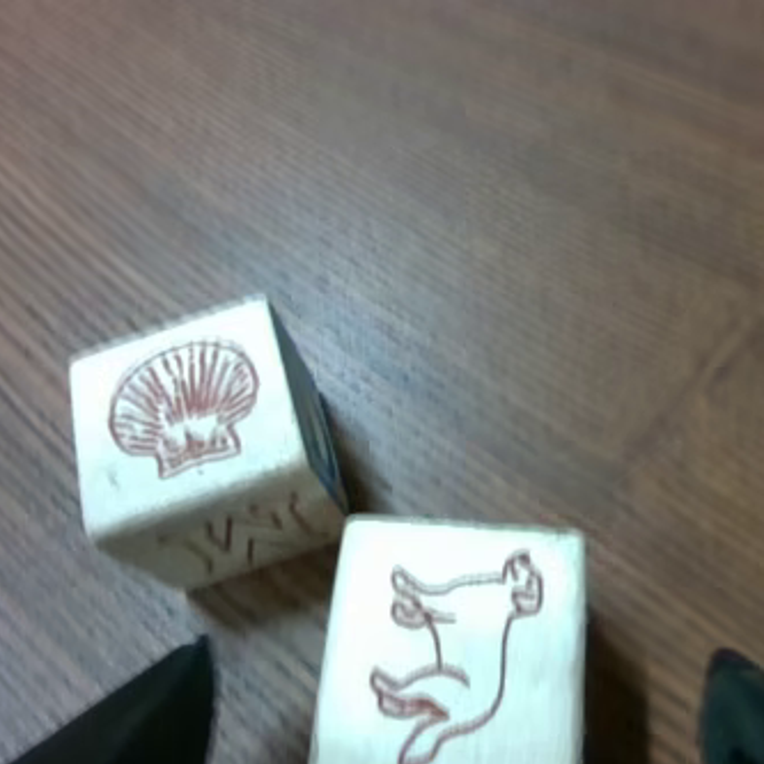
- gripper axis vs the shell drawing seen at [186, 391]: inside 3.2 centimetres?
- nope
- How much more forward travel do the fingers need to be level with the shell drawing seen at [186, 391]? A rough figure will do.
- 1 inch
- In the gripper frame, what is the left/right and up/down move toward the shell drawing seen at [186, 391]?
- left: 3.7 centimetres and up: 3.1 centimetres
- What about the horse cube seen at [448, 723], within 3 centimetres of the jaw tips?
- yep
